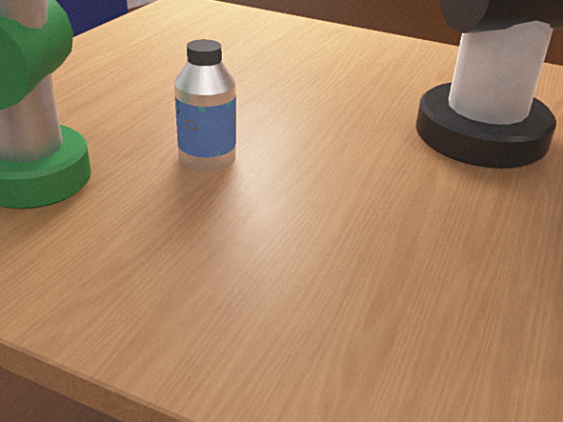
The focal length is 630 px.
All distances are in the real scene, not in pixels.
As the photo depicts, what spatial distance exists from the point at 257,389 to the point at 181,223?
0.18 m

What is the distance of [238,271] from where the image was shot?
47.0 centimetres

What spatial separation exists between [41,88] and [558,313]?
42.2cm

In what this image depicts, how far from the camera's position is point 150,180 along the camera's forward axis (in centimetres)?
56.7

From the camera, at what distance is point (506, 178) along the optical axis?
595mm

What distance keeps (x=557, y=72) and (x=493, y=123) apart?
0.918 feet

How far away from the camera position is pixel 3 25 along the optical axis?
0.44 metres

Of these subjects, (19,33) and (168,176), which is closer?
(19,33)

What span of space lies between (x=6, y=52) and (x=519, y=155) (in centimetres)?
45.2

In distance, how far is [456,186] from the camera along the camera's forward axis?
580 millimetres

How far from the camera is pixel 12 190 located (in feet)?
1.67

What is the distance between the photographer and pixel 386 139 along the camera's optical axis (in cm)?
64.9

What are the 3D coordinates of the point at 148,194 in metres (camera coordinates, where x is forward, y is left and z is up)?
(0.548, 0.115, 0.014)

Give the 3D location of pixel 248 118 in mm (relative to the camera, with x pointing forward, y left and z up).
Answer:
(675, 36, 99)

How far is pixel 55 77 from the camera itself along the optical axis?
2.433ft

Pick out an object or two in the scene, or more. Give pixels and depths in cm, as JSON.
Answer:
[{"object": "bottle", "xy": [206, 109], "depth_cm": 54.7}]
